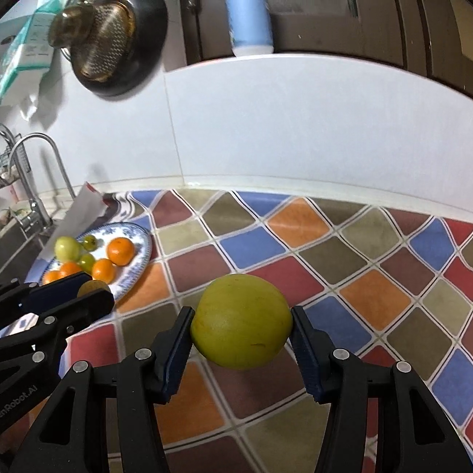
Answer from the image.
[INFO] breadth of the large yellow-green round fruit: 44 mm
[INFO] the chrome tap camera depth: 297 mm
[INFO] estimated depth of the large yellow-green round fruit: 89 mm
[INFO] Euclidean distance the large yellow-green round fruit near (241, 321) to the chrome tap near (59, 158): 456 mm
